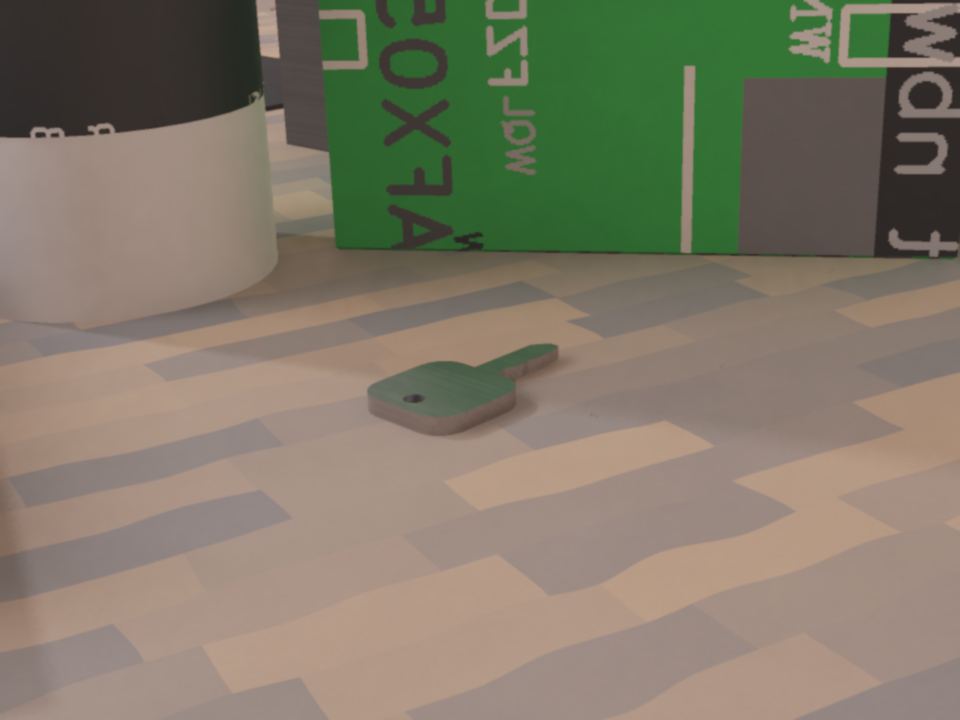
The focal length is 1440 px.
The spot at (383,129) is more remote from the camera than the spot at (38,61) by five centimetres.
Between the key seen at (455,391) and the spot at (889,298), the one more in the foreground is the key seen at (455,391).
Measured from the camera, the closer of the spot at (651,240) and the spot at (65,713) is the spot at (65,713).
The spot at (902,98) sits thirty-two centimetres from the camera.
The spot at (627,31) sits thirty-two centimetres from the camera.
